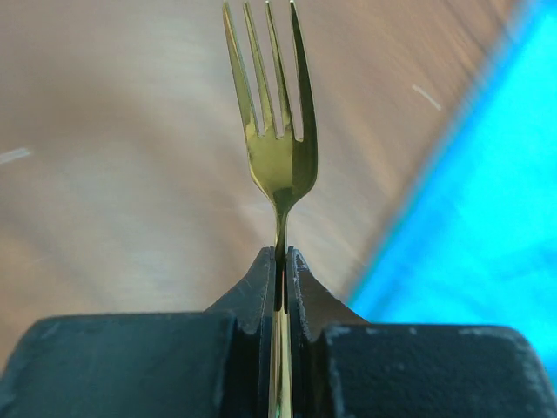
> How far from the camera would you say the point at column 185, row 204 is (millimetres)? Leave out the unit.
228
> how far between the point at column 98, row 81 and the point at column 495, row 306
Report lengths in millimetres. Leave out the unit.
326
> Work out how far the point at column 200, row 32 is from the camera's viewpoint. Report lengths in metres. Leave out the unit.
0.222
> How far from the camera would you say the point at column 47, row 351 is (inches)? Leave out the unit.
1.3
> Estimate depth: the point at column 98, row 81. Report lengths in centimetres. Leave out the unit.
21.6
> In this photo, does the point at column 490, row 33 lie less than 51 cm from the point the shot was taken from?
yes
